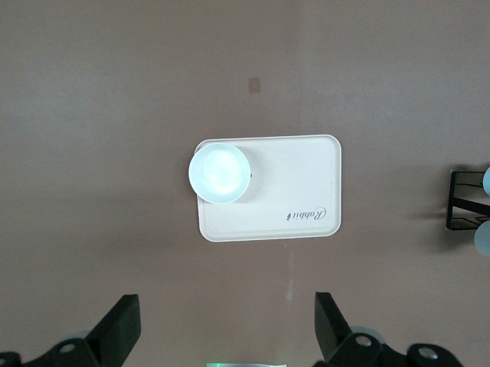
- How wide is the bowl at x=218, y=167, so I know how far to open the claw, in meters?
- 0.121m
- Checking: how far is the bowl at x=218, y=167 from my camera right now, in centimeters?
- 60.6cm
